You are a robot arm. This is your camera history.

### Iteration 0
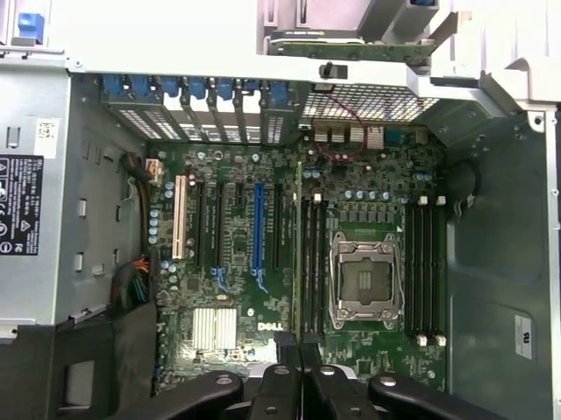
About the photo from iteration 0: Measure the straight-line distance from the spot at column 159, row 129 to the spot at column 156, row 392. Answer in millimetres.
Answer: 265 millimeters.
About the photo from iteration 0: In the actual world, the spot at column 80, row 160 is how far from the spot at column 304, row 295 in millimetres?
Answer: 242 millimeters.

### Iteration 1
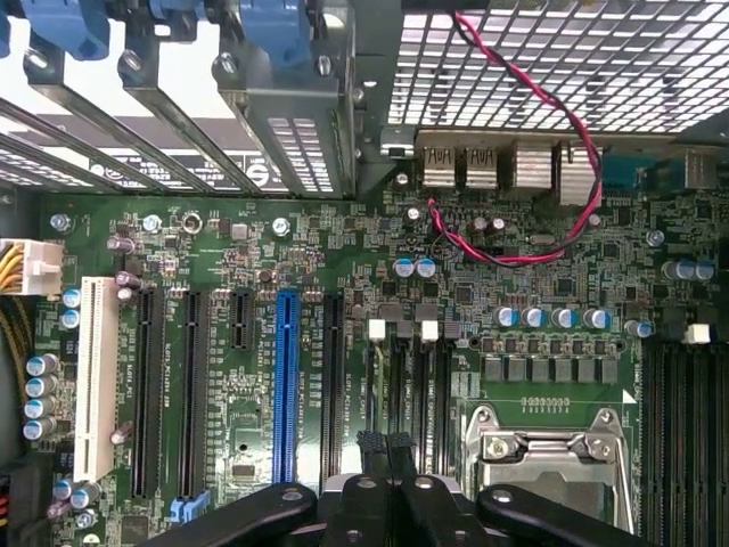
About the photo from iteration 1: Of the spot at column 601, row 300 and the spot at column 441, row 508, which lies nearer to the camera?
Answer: The spot at column 441, row 508.
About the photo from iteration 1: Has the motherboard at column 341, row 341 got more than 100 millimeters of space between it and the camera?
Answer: Yes.
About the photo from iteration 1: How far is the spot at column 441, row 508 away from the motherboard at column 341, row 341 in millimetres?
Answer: 116 millimeters.
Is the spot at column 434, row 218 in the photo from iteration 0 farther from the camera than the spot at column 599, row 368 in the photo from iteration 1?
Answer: Yes.
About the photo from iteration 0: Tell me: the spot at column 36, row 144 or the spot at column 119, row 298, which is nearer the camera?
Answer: The spot at column 36, row 144.
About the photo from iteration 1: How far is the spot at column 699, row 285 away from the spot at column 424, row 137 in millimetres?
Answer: 148 millimeters.
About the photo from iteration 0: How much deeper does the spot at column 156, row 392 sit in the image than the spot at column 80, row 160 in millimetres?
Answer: 110 millimeters.
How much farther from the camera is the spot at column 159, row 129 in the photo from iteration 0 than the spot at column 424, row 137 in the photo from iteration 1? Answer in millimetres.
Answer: 148 millimeters.
